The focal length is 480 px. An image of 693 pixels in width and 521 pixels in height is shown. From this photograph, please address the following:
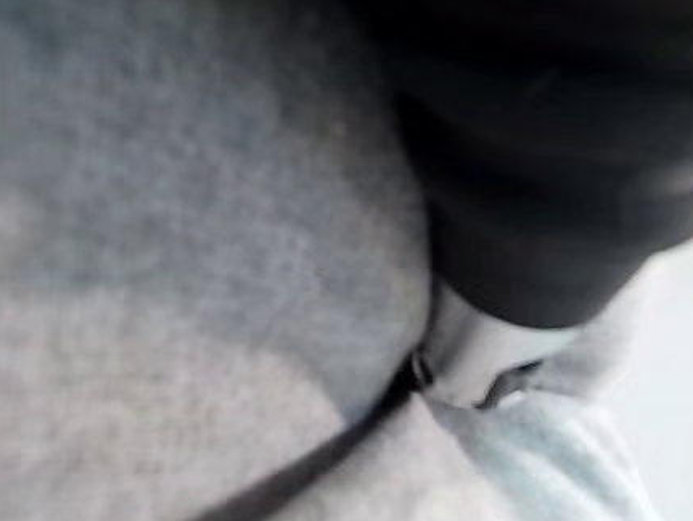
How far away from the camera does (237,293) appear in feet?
0.184

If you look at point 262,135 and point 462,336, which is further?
point 462,336

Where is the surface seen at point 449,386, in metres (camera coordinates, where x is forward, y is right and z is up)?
(0.089, 0.019, -0.023)

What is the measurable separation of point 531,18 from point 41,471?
6.3 centimetres

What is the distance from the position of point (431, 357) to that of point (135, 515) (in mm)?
53

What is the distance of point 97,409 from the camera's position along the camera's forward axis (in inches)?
1.94

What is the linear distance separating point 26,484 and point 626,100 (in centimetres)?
6.6

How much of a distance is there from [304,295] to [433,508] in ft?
0.122

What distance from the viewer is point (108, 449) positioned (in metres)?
0.050

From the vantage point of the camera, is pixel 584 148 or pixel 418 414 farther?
pixel 418 414

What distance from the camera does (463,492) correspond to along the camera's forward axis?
0.077 meters

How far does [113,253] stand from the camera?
63mm

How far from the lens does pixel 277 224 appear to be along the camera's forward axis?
7.3 cm

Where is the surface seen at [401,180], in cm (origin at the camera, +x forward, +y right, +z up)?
(6.6, 0.7, 1.1)

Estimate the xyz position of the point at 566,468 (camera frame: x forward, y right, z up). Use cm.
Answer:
(9.7, 4.3, -4.1)

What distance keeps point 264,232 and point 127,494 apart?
1.47 inches

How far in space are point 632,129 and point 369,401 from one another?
0.159 feet

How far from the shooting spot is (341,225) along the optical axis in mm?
61

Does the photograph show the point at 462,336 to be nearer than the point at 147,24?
No

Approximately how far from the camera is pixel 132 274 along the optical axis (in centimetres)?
6.4

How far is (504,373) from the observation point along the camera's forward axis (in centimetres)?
8.7
